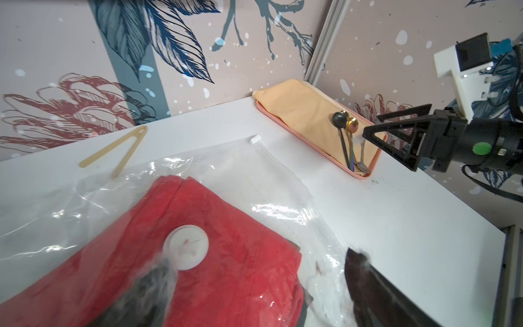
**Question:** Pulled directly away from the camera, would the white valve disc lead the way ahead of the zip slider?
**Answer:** No

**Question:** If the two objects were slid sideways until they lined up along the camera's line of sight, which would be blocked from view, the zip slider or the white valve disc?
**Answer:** The zip slider

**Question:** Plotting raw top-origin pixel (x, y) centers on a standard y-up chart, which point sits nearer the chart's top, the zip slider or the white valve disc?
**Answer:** The white valve disc

